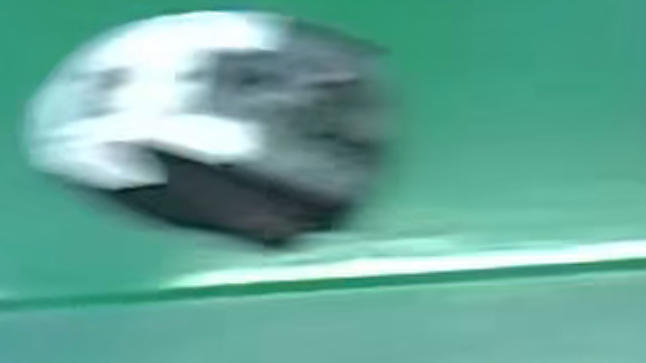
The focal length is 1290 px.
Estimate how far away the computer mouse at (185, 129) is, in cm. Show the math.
Endpoints: (42, 83), (387, 156)
True span ≈ 11.8 cm
Span in the image = √((387 - 42)² + (156 - 83)²) = 353 px
Depth = focal length · true span / span in the image = 1290 · 11.8 / 353 = 43.1 cm
